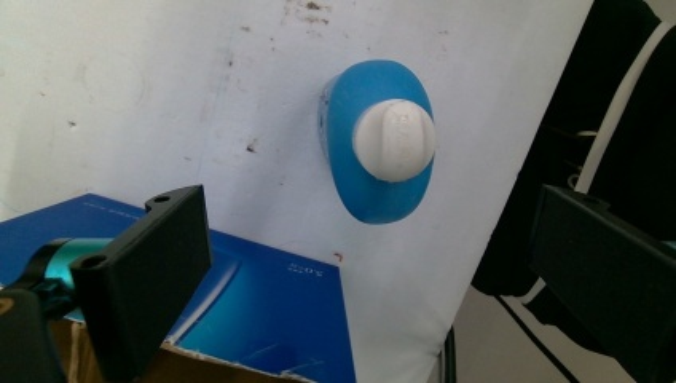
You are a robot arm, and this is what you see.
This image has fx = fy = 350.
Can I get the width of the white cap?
0.031 m
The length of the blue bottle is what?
0.079 m
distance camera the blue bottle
0.131 m
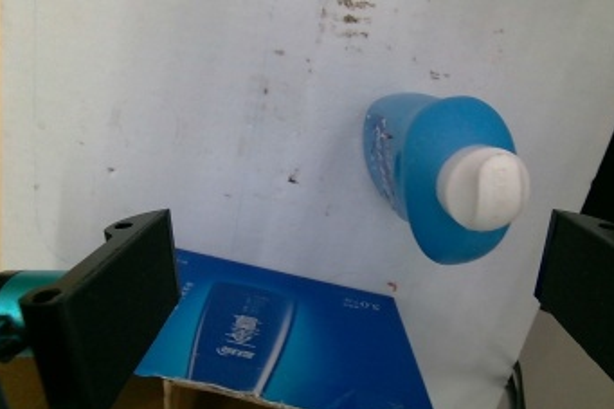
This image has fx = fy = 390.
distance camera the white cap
0.140 m
